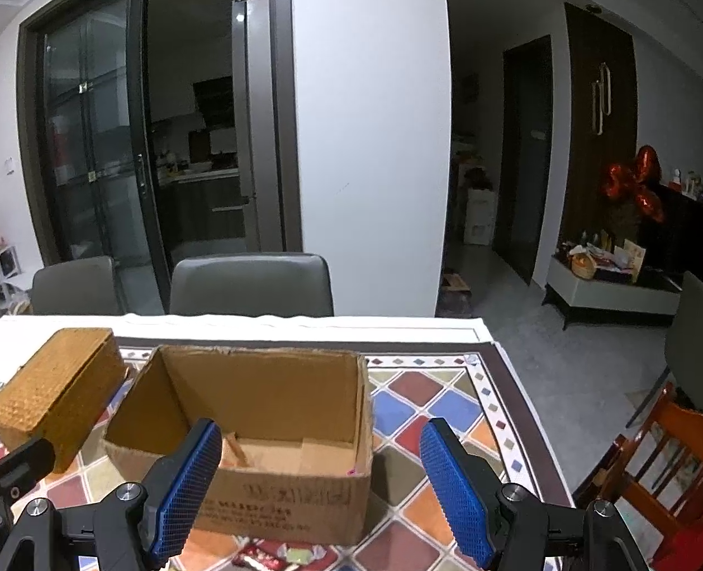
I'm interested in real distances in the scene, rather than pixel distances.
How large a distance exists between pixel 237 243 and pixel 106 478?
3061 millimetres

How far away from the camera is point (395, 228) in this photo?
4.562 ft

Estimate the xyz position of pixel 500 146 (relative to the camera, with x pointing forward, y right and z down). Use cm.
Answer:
(301.5, 149.4, -141.5)

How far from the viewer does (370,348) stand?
1.964 feet

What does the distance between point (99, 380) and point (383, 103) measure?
4.061 ft

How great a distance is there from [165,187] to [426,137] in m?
2.883

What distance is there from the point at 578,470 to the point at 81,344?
5.443ft

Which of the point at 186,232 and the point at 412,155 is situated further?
the point at 186,232

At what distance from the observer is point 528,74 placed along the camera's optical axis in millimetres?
2290

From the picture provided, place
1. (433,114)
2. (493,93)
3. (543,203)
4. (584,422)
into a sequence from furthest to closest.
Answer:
(493,93)
(543,203)
(584,422)
(433,114)

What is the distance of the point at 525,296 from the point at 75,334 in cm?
268.0

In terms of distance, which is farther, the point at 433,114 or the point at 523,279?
the point at 523,279

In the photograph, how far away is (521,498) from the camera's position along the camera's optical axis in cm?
6.9

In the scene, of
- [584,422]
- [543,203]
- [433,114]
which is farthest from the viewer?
[543,203]

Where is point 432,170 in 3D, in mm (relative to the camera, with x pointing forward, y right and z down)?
(1285, 323, -456)

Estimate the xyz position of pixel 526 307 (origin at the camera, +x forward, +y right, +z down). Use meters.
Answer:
(2.271, 1.272, 0.126)

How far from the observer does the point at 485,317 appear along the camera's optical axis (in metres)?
2.131

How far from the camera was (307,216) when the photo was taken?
4.482 ft

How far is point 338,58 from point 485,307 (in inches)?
70.48

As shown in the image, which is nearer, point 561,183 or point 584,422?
point 584,422

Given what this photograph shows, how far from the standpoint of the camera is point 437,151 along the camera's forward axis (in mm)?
1250

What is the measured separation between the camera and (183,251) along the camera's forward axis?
3.082 m

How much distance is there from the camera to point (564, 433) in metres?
1.229
